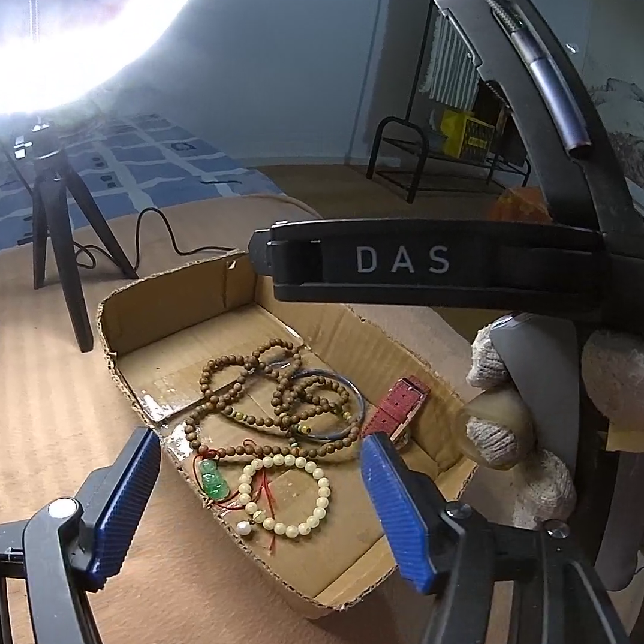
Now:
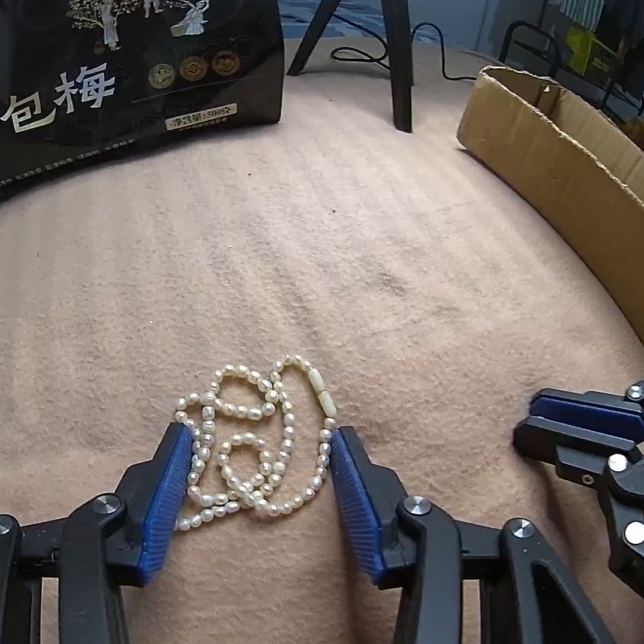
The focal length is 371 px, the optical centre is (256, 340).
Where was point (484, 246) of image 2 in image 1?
[68, 476]
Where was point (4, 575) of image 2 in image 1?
on the gripper
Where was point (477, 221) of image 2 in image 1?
[74, 452]
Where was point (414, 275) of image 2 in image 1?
[5, 501]
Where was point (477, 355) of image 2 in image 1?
hidden
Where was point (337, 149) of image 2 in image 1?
[8, 390]
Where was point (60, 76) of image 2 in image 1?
out of view
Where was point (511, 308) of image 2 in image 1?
hidden
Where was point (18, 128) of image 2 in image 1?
out of view
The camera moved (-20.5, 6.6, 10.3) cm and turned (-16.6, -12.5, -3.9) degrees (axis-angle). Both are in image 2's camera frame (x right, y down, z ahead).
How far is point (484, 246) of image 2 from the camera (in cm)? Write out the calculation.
Same point in image 1: (68, 476)
Lens distortion: too large to triangulate
Depth: about 16.5 cm
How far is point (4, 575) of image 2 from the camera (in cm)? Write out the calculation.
Same point in image 1: it moves with the camera, so can't triangulate
Depth: about 4.8 cm
